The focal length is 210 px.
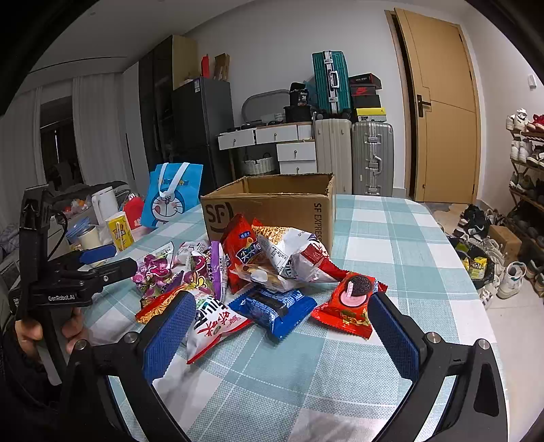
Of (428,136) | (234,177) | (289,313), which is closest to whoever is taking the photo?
(289,313)

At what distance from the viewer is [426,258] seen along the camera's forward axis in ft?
1.028

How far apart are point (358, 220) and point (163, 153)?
3.039 m

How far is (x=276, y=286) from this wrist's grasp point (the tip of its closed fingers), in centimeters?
11.1

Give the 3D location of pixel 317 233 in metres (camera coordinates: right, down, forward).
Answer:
(0.052, -0.002, 0.304)

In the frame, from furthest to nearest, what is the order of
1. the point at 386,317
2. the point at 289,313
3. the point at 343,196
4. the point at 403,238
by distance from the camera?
the point at 343,196, the point at 403,238, the point at 289,313, the point at 386,317

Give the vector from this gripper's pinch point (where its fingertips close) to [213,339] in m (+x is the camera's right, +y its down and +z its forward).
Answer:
(-0.071, 0.070, 0.058)

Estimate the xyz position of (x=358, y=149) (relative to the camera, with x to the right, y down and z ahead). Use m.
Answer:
(0.703, -0.781, 1.711)

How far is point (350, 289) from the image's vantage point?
23.9 cm

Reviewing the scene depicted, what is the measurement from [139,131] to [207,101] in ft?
4.979

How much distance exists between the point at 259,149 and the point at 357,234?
2100 millimetres

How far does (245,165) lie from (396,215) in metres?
1.960

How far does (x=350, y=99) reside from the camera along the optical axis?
163.0 cm

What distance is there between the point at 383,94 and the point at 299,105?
1014 mm

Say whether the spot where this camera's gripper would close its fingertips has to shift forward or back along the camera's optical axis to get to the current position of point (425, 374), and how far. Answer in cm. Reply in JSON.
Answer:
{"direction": "back", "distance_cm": 8.5}

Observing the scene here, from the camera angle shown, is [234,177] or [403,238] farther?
[234,177]

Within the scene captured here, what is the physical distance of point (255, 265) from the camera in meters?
0.279

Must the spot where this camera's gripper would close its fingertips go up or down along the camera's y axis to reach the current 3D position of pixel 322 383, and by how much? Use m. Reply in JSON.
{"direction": "down", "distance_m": 0.107}

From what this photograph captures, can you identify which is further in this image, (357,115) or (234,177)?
(234,177)

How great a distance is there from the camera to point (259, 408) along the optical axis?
14.3 cm

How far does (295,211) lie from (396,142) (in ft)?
7.678

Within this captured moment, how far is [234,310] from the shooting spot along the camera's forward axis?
229 mm

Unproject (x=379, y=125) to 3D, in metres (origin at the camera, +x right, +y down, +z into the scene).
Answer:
(0.864, -0.967, 1.525)

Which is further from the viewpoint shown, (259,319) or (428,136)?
(428,136)

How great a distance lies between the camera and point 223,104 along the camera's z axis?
217.9 cm

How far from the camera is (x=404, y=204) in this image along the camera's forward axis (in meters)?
0.557

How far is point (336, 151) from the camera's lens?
1.794 meters
